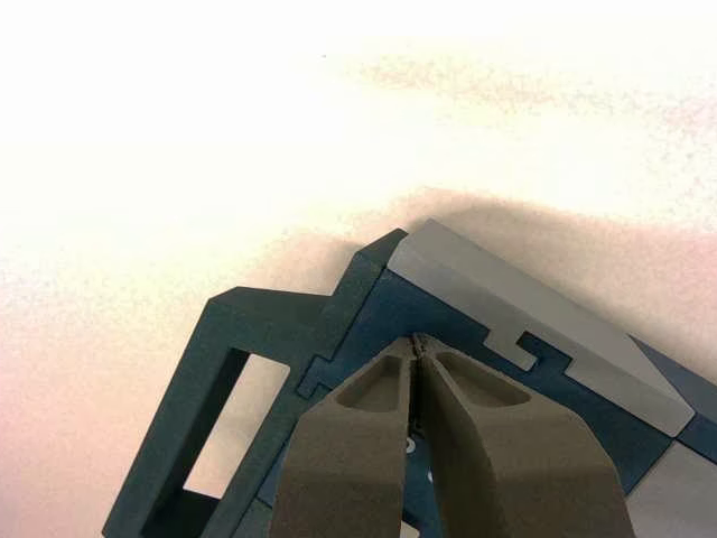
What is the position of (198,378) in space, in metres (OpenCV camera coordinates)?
(-0.057, 0.040, 0.177)

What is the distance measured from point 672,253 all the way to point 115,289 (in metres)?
0.295

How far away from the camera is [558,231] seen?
21.7cm

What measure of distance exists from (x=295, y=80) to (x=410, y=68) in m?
0.058

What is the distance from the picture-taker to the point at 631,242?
8.27 inches

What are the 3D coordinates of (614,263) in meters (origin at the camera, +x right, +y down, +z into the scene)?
(0.119, -0.002, 0.213)

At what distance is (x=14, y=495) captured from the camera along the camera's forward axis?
1.104 ft

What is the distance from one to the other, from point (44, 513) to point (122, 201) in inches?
8.89

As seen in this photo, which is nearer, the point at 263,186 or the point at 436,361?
the point at 436,361

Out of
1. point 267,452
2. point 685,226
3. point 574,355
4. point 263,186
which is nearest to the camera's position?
point 574,355

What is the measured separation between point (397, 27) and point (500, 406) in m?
0.193

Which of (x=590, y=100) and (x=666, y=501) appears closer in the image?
(x=666, y=501)

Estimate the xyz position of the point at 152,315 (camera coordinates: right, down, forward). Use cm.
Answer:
(-11.8, 2.7, 28.3)

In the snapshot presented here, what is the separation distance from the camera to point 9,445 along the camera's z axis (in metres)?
0.329

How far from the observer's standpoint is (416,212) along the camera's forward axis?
23.3 cm

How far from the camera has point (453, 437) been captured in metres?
0.098

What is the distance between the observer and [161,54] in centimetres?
25.4

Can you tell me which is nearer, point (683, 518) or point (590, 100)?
point (683, 518)

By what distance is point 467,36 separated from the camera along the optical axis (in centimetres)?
21.4

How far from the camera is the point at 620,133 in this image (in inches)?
8.03

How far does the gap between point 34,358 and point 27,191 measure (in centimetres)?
10.5

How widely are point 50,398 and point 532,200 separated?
12.36 inches

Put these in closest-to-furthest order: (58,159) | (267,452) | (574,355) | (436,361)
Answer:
(436,361)
(574,355)
(267,452)
(58,159)
